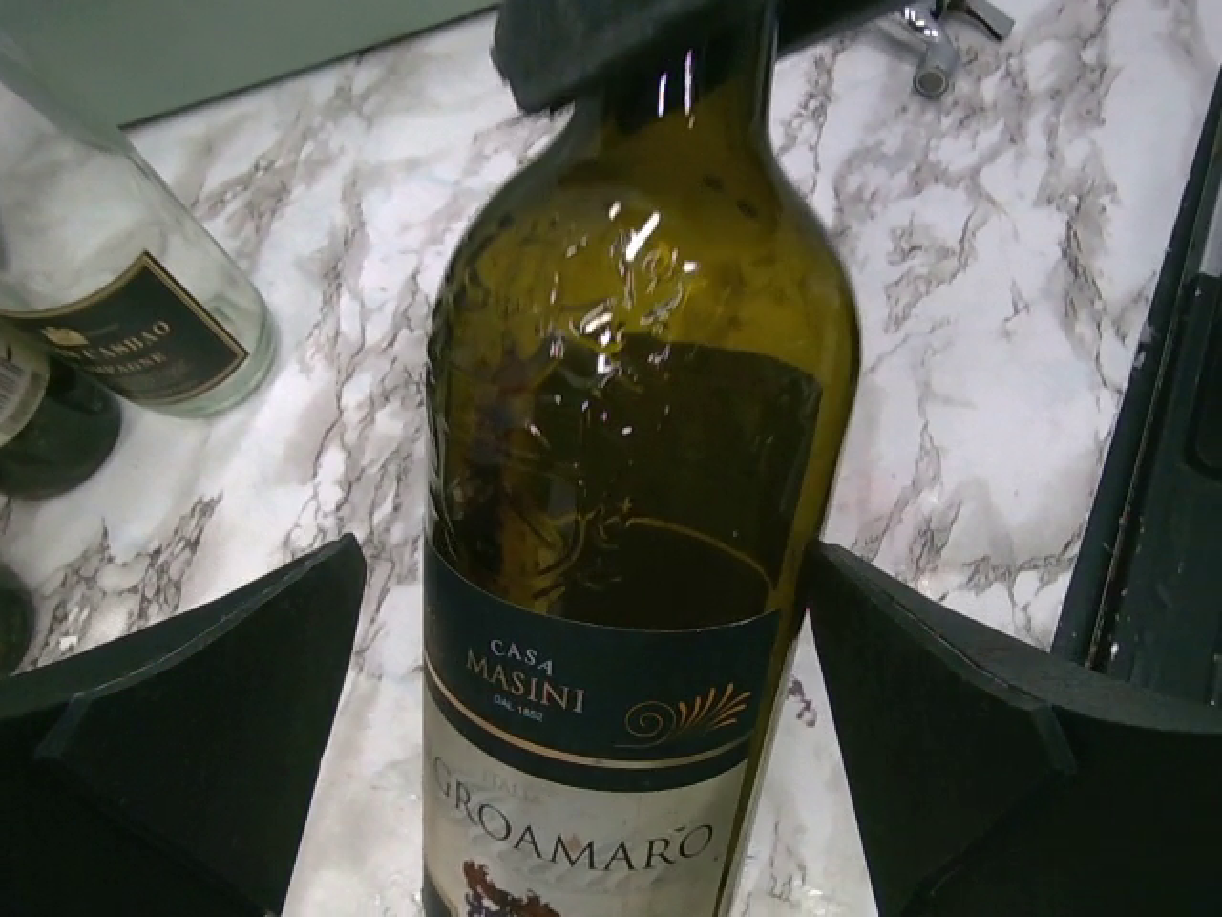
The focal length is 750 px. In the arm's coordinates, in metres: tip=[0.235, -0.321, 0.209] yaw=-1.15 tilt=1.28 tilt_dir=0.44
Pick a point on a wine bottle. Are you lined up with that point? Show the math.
Wine bottle: at (62, 421)
Going straight down, the gripper lands at: (583, 562)
Gap right in the image: about -0.258 m
Gap up in the image: about 0.114 m
Image right, in the arm's axes = (cos(yaw), sin(yaw)) = (cos(-1.15), sin(-1.15)) = (0.408, -0.913)
Image up, in the arm's axes = (-sin(yaw), cos(yaw)) = (0.913, 0.408)
Move = gap right * image right + gap up * image up = -0.258 * (0.408, -0.913) + 0.114 * (0.913, 0.408) = (-0.001, 0.282) m
Goal = tip + move = (0.235, -0.321) + (-0.001, 0.282) = (0.234, -0.039) m
Distance to move = sqrt((-0.001)^2 + 0.282^2) = 0.282 m
Lined up (within 0.02 m)? 0.282 >= 0.02, so no
